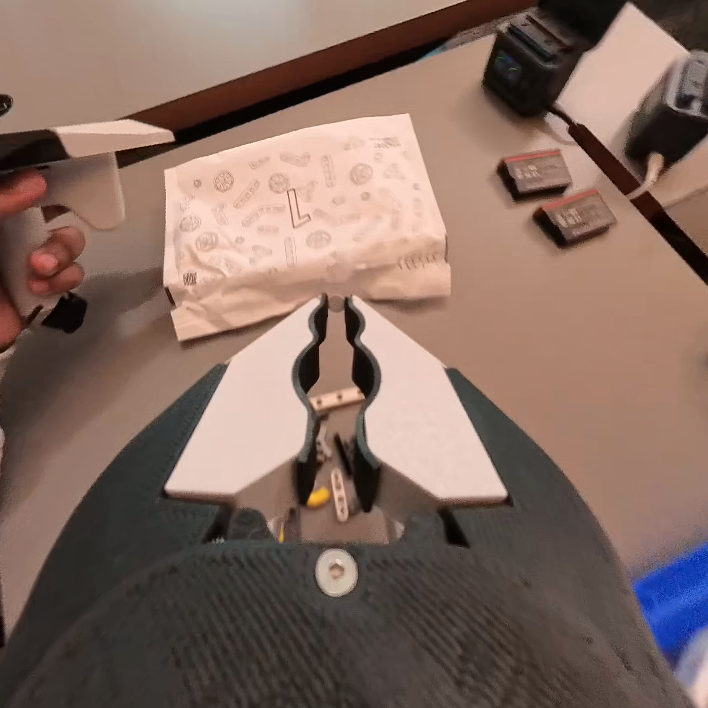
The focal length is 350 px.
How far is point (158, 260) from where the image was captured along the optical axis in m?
0.31

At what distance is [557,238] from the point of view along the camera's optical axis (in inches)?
12.19

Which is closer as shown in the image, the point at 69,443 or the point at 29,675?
the point at 29,675

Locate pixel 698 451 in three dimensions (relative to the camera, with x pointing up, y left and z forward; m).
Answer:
(-0.067, -0.242, 0.266)

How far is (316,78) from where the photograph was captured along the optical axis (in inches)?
14.32

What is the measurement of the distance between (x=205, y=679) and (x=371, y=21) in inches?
19.78

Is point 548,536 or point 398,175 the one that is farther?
point 398,175

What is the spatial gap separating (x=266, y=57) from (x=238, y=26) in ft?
0.21

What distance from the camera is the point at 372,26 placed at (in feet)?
1.15

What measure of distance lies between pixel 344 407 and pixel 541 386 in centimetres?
15.2

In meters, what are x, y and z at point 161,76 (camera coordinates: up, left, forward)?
(0.286, 0.198, 0.332)

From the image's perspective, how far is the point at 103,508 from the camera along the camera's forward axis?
0.201ft

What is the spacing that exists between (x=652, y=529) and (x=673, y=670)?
0.09 m

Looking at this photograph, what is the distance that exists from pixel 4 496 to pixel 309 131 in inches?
14.75

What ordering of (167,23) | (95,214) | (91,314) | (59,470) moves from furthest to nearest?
(167,23)
(91,314)
(59,470)
(95,214)

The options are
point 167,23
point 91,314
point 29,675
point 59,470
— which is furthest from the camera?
point 167,23

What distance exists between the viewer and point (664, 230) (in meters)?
0.33

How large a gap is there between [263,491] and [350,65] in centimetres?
46.0

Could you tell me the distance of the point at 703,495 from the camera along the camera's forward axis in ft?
0.85

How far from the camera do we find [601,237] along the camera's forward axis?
0.31 meters

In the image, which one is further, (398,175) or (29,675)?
(398,175)

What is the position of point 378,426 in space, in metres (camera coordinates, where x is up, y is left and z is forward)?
(-0.016, -0.005, 0.079)

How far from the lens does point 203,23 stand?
1.162 ft
